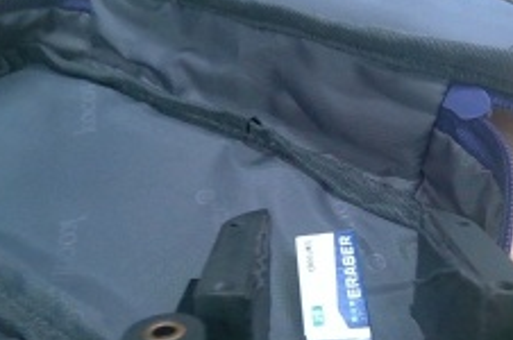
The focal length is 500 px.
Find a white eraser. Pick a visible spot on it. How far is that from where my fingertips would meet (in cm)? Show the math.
Where the fingertips would meet: pixel (342, 250), depth ≈ 11.2 cm
White eraser: pixel (337, 309), depth ≈ 13.1 cm
Ahead = object depth − fingertip depth = 13.1 − 11.2 = 1.9 cm
Right of the fingertips ≈ 0.0 cm
Down from the fingertips ≈ 1.7 cm
Total distance = √(ahead² + right² + down²) = √(1.9² + 0.0² + 1.7²) = 2.5 cm
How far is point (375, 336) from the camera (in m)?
0.134
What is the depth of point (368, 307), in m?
0.140
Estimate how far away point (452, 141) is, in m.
0.147
